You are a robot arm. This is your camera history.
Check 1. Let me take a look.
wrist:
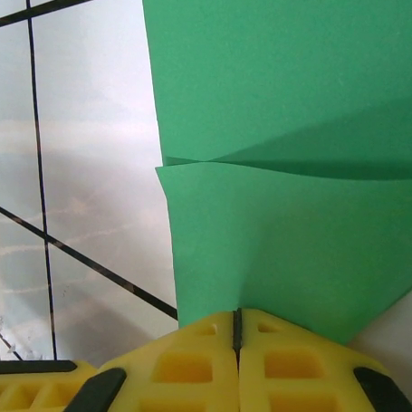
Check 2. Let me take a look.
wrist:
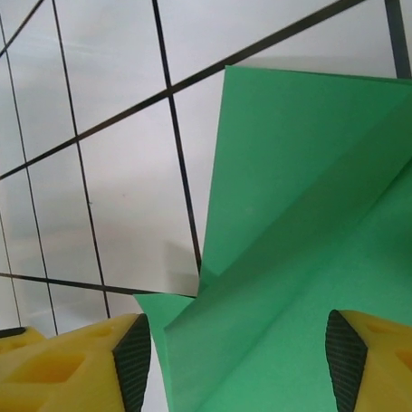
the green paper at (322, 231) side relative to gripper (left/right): right
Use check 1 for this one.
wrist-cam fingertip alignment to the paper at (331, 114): 0.018 m to the right; 0.056 m up
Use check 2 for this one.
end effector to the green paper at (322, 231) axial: 0.031 m
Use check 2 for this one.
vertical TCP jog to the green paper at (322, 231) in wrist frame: 0.011 m up
